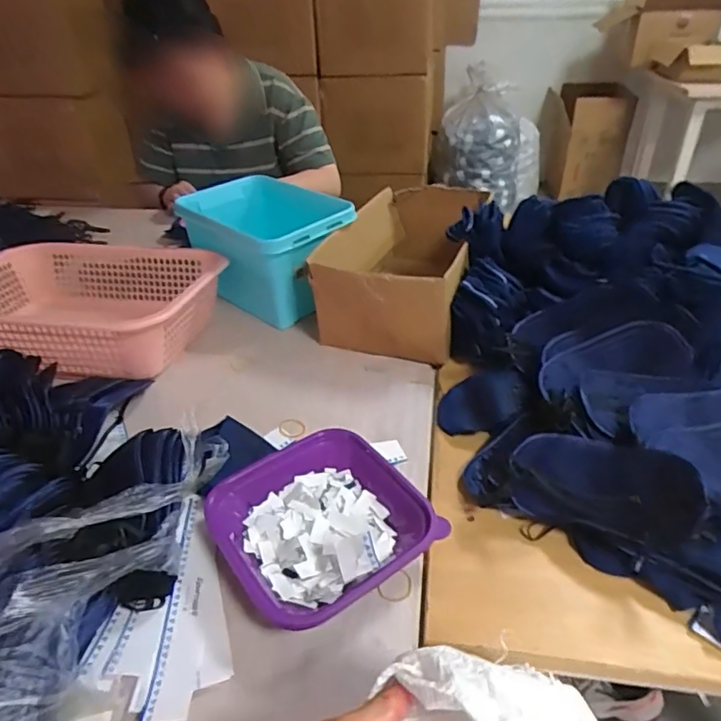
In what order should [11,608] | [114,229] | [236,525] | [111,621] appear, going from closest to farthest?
[11,608] → [111,621] → [236,525] → [114,229]

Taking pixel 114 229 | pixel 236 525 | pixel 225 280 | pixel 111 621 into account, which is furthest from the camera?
pixel 114 229

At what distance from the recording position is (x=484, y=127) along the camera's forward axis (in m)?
2.530

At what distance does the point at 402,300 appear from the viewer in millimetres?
737

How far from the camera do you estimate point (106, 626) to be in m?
0.484

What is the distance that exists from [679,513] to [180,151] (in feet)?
4.482

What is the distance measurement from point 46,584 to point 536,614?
407 millimetres

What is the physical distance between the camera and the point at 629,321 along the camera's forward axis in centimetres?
65.6

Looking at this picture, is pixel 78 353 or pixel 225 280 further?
pixel 225 280

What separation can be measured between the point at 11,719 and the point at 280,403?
16.52 inches

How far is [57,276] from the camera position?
38.36 inches

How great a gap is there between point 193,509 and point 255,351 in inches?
12.23

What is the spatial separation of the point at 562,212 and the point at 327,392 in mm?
426

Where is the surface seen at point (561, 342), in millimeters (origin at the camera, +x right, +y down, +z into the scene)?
(249, -23, 696)

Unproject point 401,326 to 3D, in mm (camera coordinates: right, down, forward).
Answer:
(57, -47, 774)

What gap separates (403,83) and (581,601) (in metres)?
2.064

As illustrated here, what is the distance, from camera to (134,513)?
49.1 centimetres

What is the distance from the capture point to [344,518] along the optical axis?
1.836ft

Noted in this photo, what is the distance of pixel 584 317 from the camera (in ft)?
2.301

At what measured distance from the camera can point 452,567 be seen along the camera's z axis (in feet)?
1.746

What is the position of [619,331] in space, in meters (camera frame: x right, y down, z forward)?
(0.303, -0.034, 0.656)

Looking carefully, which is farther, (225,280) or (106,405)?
(225,280)

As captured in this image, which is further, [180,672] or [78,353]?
[78,353]
